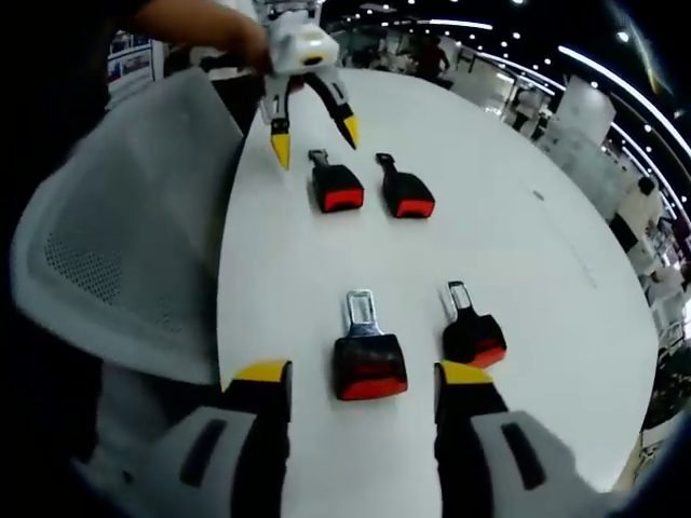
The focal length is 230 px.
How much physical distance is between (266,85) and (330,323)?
0.909ft

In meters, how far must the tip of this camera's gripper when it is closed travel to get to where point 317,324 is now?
0.065

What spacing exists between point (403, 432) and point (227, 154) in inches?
17.46

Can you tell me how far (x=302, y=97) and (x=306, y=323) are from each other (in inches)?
27.54

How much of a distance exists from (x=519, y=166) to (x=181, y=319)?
774mm

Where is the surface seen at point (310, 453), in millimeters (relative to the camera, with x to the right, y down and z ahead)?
(-30, 136, 120)

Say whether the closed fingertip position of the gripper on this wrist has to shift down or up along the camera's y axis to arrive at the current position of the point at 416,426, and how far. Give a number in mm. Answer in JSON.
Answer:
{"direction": "down", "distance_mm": 63}

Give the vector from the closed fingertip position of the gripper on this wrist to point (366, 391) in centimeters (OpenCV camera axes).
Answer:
(0.6, 2.4, 1.3)

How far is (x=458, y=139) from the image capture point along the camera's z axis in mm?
478

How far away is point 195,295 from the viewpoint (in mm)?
189

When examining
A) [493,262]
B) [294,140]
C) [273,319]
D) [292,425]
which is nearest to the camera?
[292,425]

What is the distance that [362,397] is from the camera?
14.0 cm

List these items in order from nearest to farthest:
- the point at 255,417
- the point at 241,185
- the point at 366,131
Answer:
1. the point at 255,417
2. the point at 241,185
3. the point at 366,131

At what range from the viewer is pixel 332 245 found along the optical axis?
0.229m

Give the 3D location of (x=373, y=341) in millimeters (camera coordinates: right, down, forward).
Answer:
(14, 54, 153)

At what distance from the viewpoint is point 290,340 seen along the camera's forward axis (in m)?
0.170

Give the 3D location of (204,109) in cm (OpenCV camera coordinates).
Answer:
(-23.4, -24.6, 24.2)

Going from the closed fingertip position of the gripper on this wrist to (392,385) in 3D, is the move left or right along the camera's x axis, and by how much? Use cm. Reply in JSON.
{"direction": "right", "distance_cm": 2.3}

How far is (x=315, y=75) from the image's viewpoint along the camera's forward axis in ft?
0.694

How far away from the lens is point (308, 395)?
0.482 ft

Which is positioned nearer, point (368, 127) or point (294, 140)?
point (294, 140)

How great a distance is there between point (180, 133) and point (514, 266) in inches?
18.36

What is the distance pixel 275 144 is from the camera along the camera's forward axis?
24.2 cm

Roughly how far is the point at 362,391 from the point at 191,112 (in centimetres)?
39.0

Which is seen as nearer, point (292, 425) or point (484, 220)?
point (292, 425)

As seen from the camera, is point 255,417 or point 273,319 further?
point 273,319

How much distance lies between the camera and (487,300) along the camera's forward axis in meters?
0.210
